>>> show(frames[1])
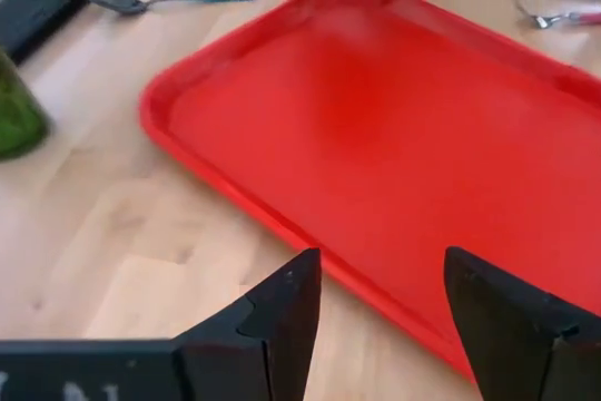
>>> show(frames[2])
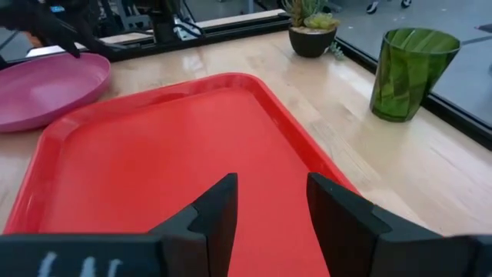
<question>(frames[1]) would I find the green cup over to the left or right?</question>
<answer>left</answer>
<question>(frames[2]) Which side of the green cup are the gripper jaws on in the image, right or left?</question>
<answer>left</answer>
